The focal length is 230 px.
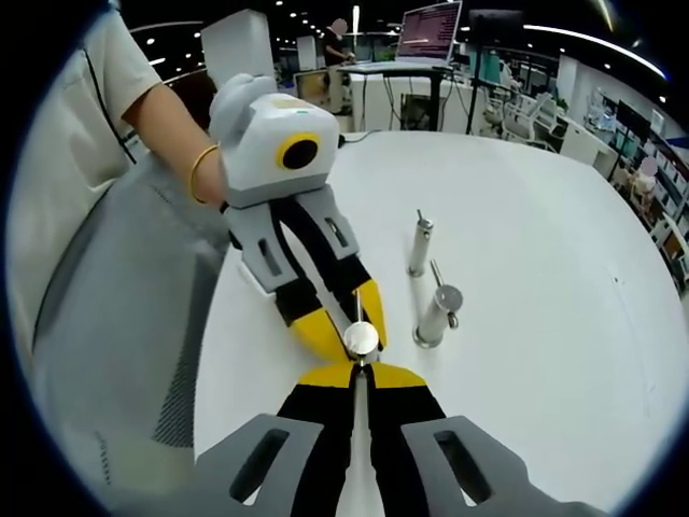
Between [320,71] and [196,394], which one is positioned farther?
[320,71]

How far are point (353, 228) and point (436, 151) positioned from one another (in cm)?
28.4

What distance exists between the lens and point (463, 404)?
5.51 inches

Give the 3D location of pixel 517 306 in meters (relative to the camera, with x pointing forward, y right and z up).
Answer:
(0.188, 0.165, -0.044)

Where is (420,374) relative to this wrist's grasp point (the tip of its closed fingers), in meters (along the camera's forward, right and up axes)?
(0.035, 0.047, -0.026)

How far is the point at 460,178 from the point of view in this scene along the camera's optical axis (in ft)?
1.101

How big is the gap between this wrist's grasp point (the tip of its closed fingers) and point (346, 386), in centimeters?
4.2

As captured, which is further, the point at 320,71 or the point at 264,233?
the point at 320,71

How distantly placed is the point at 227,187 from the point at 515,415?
0.273 metres

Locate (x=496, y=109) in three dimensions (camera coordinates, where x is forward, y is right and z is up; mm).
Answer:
(1686, 1528, 1666)

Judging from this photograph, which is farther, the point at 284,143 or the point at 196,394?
the point at 196,394

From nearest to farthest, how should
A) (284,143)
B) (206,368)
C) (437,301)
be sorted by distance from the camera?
(284,143) < (437,301) < (206,368)

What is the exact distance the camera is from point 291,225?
0.561 ft

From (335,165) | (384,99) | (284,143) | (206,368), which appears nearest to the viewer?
(284,143)

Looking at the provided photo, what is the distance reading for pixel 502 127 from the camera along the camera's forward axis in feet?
4.982

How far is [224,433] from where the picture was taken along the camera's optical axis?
0.128 meters

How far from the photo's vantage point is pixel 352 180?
13.27 inches

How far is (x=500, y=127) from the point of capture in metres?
1.575

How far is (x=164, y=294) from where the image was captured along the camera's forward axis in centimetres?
18.2

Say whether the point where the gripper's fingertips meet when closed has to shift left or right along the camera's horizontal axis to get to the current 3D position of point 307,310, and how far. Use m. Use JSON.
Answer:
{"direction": "left", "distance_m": 0.032}

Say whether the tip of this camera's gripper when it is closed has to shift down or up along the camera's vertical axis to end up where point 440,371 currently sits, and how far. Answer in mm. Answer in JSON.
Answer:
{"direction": "down", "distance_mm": 25}

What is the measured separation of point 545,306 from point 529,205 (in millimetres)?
198

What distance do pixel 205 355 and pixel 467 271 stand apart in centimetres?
28.0

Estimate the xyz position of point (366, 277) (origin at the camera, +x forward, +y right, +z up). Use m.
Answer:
(0.158, 0.008, -0.010)

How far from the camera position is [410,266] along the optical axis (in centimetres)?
21.7

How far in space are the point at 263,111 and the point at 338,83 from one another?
3756mm

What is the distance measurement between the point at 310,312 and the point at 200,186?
0.149m
